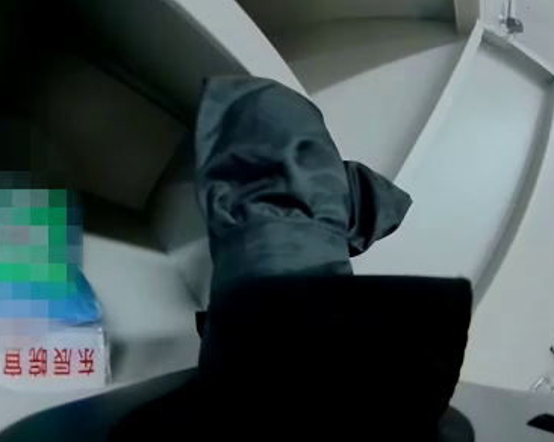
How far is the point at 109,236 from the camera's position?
28.0 cm

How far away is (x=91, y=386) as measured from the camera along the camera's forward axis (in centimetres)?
8.4

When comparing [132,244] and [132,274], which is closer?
[132,274]

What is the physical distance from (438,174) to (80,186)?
50.3 centimetres

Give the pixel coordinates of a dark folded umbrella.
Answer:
(268, 192)

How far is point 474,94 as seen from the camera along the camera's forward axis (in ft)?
0.503

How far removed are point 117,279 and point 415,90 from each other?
0.343 meters

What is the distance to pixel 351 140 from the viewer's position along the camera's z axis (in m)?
0.201

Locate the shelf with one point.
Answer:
(149, 31)

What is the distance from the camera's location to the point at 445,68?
16.6cm

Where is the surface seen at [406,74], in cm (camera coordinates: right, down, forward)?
(12.3, -14.6, 18.9)

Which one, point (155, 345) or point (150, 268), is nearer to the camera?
point (155, 345)

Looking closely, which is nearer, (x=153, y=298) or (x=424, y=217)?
(x=424, y=217)

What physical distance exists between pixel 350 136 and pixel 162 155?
1.178 ft

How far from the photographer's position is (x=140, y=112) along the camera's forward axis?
358 mm

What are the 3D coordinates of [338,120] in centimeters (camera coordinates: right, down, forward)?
(5.9, -10.1, 21.6)

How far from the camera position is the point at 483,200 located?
0.138 meters

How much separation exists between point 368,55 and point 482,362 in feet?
1.010

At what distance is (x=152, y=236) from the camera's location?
35.7 cm
